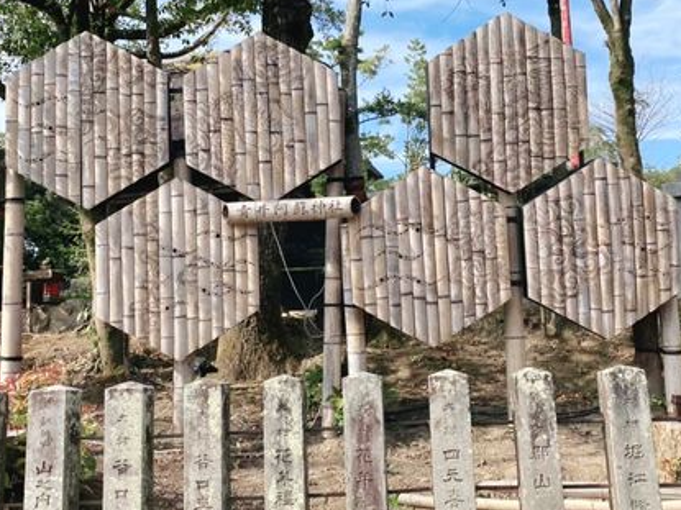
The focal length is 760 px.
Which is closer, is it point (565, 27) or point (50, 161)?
point (50, 161)

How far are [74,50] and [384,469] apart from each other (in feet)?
11.4

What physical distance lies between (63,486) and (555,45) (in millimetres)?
3943

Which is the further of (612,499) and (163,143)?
(163,143)

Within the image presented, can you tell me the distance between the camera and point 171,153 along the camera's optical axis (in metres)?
5.05

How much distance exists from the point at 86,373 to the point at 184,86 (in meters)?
3.64

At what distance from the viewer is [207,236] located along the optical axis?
16.1 feet

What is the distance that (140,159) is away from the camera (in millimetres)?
4995

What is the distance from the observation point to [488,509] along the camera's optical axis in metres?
3.90

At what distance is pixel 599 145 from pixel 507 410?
13776mm

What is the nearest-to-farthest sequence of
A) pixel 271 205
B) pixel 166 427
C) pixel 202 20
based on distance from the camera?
pixel 271 205, pixel 166 427, pixel 202 20

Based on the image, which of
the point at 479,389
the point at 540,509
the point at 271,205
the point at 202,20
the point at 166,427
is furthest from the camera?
the point at 202,20

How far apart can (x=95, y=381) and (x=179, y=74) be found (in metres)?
3.21

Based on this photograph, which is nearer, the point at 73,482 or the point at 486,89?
the point at 73,482

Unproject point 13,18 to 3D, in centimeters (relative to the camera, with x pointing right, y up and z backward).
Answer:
(-369, 267, -854)

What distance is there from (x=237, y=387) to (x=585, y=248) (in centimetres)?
325

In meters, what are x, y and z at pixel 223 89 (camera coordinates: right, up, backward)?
(-0.77, 1.09, -4.99)

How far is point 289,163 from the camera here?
4.95m

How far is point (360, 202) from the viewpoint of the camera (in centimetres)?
491

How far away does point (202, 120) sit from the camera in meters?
4.99

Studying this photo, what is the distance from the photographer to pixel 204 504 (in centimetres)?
333

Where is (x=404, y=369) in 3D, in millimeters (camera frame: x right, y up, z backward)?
(633, -1130, -7592)

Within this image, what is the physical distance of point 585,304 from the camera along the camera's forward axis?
190 inches
